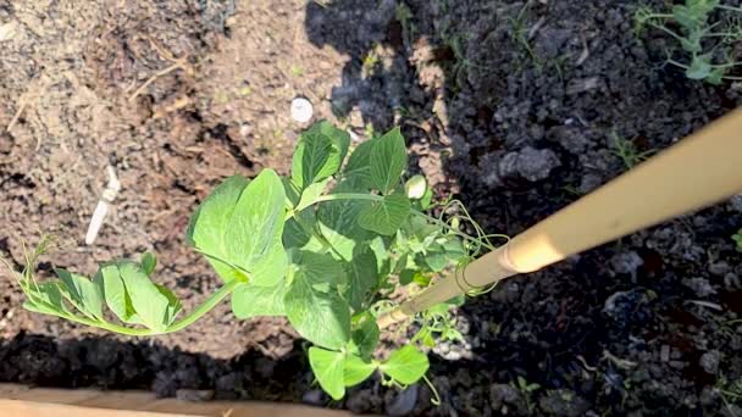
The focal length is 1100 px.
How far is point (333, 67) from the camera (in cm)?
87.2
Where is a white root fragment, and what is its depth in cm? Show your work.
Location: (103, 206)
Edge pixels: (88, 244), (115, 171)
Size in pixels = √((115 − 88)² + (244 − 171)²) = 78 px
Real size ≈ 6.2 cm
Depth = focal length × real size / size in pixels = 1100 × 6.2 / 78 = 87.4 cm
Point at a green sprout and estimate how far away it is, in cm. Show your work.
Location: (298, 261)
Edge pixels: (27, 294), (496, 235)
Size in pixels = √((496 − 27)² + (294 − 235)²) = 473 px
Real size ≈ 25.4 cm
Depth = focal length × real size / size in pixels = 1100 × 25.4 / 473 = 59.1 cm
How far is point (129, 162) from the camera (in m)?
0.873
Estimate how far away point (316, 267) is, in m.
0.590
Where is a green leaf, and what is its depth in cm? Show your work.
Location: (243, 229)
Edge pixels: (243, 178), (250, 282)
Size in pixels = √((250 − 243)² + (282 − 178)²) = 104 px
Real size ≈ 5.0 cm
Depth = focal length × real size / size in pixels = 1100 × 5.0 / 104 = 52.9 cm
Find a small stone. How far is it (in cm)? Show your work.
Location: (529, 163)
Edge pixels: (498, 166), (559, 161)
Size in pixels = √((559 − 498)² + (166 − 161)²) = 61 px
Real size ≈ 4.4 cm
Depth = focal length × real size / size in pixels = 1100 × 4.4 / 61 = 79.3 cm
